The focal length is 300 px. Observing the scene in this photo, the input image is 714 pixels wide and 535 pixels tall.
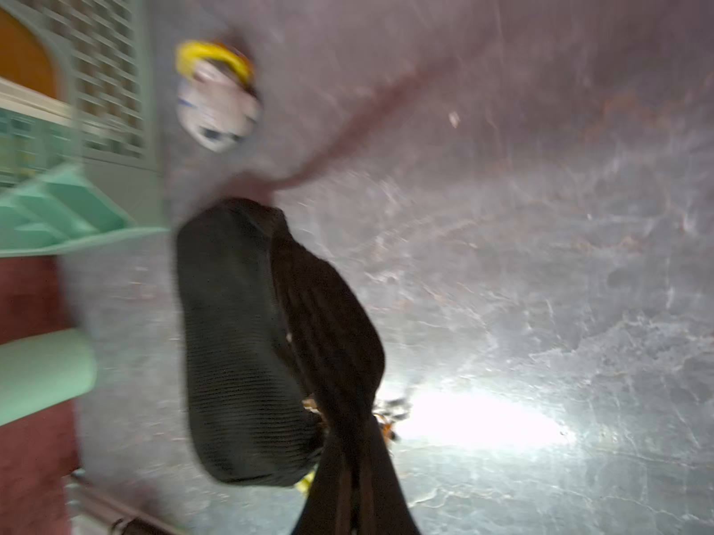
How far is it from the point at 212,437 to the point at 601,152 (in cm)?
38.7

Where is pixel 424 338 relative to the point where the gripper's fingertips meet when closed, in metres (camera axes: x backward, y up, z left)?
(-0.156, -0.006, -0.057)

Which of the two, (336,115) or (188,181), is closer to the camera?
(336,115)

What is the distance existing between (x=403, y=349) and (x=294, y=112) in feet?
0.757

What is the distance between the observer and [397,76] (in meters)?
0.244

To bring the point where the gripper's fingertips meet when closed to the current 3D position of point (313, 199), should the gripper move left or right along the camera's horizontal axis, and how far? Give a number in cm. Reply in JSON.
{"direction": "left", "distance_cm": 4.1}

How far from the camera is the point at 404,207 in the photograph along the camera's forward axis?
0.250m

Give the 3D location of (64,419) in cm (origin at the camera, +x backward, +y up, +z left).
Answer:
(-55.3, -26.4, 54.7)

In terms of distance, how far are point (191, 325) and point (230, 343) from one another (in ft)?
0.176

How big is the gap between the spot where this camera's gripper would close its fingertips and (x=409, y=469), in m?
0.212

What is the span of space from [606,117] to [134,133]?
1.505 ft

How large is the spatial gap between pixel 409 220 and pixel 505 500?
8.49 inches

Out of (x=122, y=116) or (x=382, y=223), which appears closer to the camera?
(x=382, y=223)

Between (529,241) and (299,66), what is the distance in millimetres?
248

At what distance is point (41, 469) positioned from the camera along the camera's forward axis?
526mm

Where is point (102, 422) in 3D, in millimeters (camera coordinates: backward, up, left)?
(-483, -235, 413)

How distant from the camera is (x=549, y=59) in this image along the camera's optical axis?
202 millimetres

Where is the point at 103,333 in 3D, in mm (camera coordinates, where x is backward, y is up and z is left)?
(-462, -96, 396)

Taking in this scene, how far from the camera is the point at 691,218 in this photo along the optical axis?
0.181m

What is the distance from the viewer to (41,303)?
20.93 inches

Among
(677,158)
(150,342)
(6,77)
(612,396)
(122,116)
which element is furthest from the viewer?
(150,342)

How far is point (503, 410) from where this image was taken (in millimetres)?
232

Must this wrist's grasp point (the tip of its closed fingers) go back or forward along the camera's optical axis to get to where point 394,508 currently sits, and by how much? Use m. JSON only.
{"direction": "back", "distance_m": 0.035}

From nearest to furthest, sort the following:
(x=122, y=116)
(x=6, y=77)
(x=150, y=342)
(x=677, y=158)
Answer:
(x=677, y=158) < (x=6, y=77) < (x=122, y=116) < (x=150, y=342)

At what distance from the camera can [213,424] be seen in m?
0.296

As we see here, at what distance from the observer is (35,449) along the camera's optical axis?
0.519 m

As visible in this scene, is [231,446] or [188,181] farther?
[188,181]
